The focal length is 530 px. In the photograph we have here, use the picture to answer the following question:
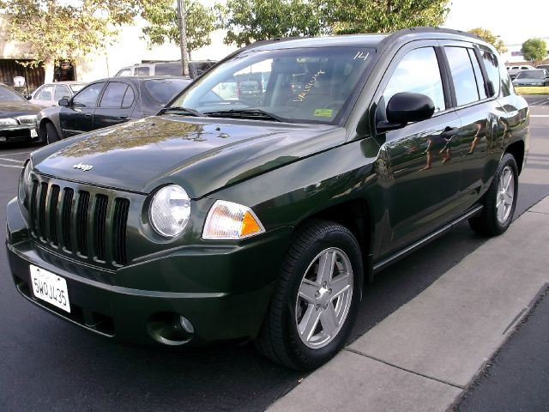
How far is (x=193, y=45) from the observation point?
93.6 feet

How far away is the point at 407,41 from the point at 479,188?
1.50 m

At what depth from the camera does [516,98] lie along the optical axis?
17.0ft

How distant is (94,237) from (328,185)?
3.84 feet

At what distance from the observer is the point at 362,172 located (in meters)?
2.95

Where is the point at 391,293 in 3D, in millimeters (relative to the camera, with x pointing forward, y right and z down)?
(3863, 848, 631)

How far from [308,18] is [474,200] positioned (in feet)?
74.0

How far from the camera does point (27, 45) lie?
26.8m

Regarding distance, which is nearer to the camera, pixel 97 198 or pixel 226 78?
pixel 97 198

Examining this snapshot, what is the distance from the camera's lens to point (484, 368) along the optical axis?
9.36 feet

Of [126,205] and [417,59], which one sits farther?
[417,59]

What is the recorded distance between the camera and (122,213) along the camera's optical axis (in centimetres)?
242

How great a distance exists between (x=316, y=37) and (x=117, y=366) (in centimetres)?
263

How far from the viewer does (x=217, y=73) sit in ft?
13.7

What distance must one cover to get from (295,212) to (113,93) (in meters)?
7.55

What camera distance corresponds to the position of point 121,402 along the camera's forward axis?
260cm

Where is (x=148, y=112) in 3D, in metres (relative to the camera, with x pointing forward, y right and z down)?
(8.49, -2.00, -1.50)

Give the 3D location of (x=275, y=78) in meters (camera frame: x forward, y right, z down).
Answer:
(3.67, 0.01, -0.88)

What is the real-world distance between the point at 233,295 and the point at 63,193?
104 cm

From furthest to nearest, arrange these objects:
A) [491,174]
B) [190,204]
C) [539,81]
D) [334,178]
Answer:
[539,81], [491,174], [334,178], [190,204]

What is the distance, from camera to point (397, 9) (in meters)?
21.6

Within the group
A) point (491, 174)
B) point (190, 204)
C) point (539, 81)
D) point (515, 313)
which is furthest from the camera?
point (539, 81)
